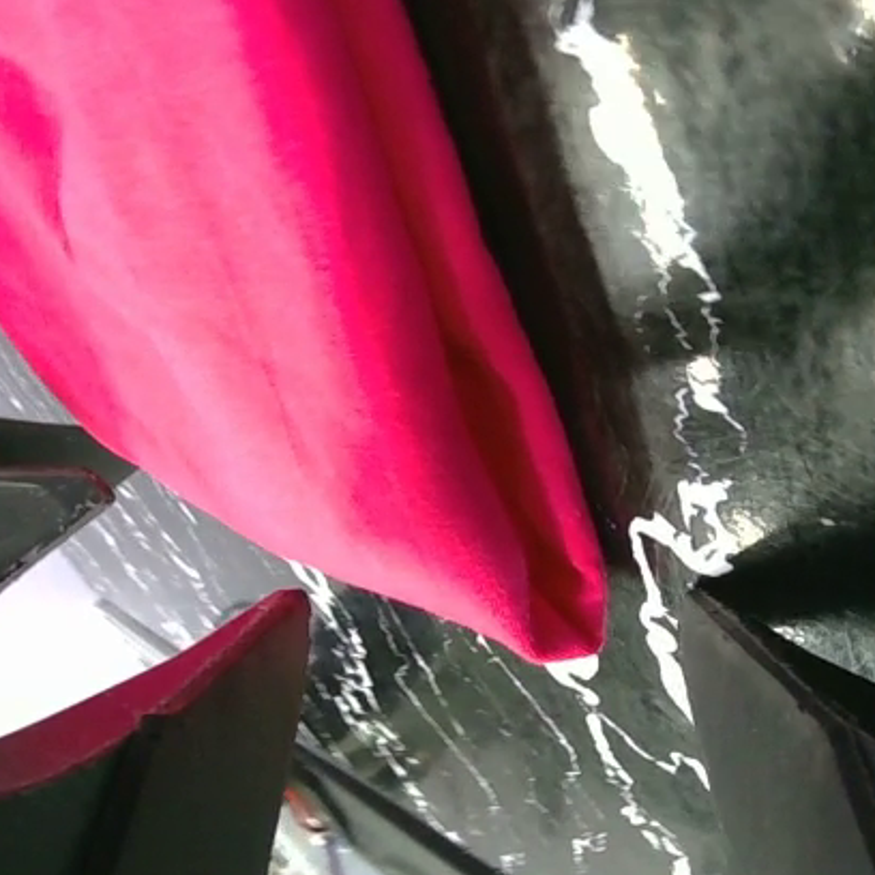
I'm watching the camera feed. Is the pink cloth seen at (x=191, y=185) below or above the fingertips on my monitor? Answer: above
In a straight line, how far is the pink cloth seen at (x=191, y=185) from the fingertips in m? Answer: 0.084 meters
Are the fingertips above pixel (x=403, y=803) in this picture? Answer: yes
